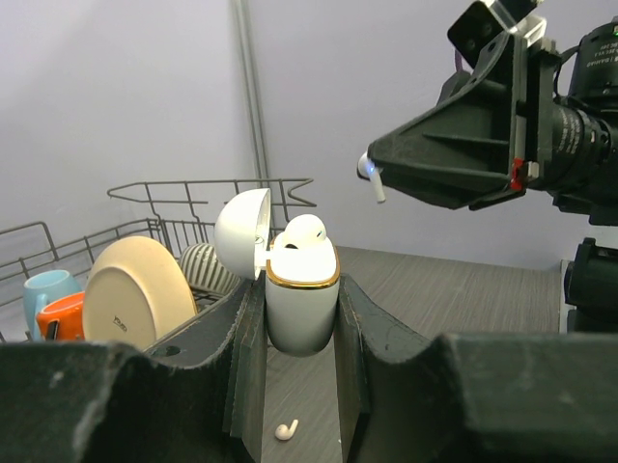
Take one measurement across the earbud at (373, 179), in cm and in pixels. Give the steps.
Physical size ≈ 2.6 cm
Opposite edges: (360, 158), (384, 195)
Size in pixels = √((384 − 360)² + (195 − 158)²) = 44 px
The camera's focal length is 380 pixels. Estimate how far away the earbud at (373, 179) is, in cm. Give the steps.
Depth = focal length × physical size ÷ size in pixels = 380 × 2.6 ÷ 44 = 22.5 cm
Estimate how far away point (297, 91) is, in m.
0.930
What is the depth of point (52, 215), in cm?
65.6
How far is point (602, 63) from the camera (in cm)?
25.9
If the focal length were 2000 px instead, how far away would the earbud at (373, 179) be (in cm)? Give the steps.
Depth = focal length × physical size ÷ size in pixels = 2000 × 2.6 ÷ 44 = 118.2 cm
